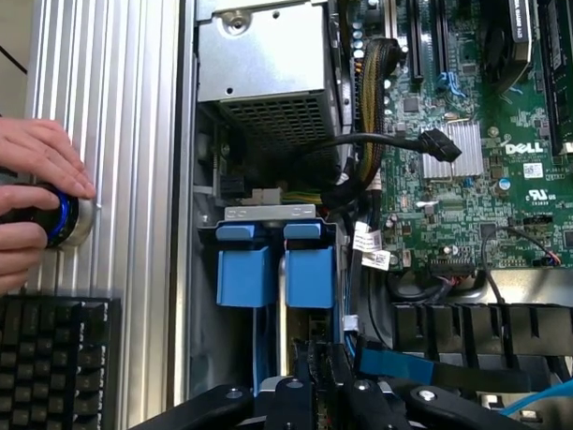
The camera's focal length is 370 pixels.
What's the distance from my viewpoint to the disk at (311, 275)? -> Roughly 0.169 m.
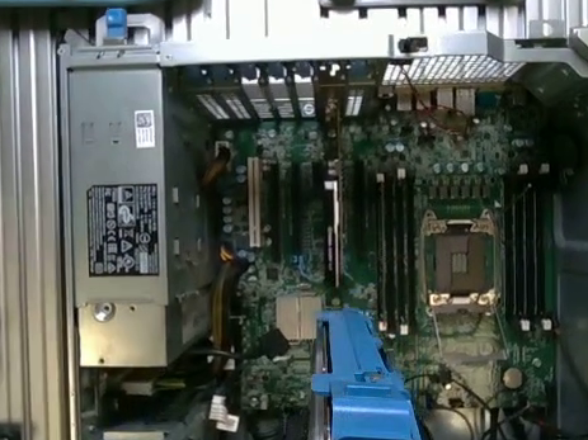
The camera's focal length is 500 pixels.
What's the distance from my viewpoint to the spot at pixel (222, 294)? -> Roughly 0.413 m.
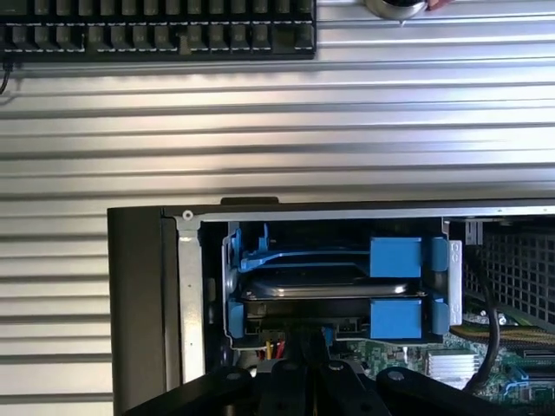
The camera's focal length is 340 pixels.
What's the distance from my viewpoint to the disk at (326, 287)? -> Roughly 0.185 m.
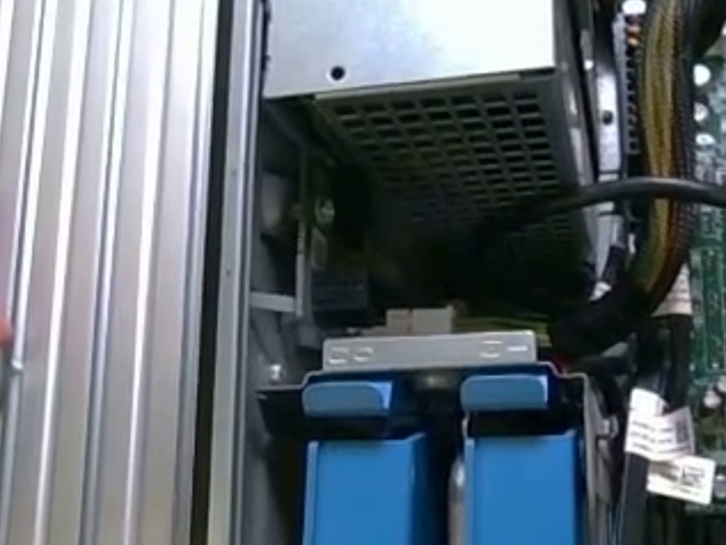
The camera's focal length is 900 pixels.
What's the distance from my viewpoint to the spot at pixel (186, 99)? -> Roughly 0.419 m.
